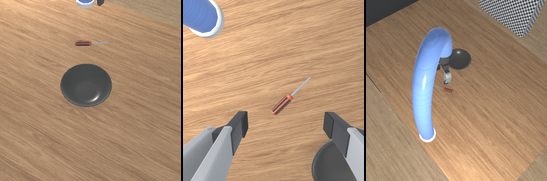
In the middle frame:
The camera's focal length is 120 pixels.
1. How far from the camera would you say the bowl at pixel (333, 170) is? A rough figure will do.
354 mm
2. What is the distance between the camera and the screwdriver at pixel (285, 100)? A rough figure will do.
317 mm
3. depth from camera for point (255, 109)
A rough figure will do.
344 mm
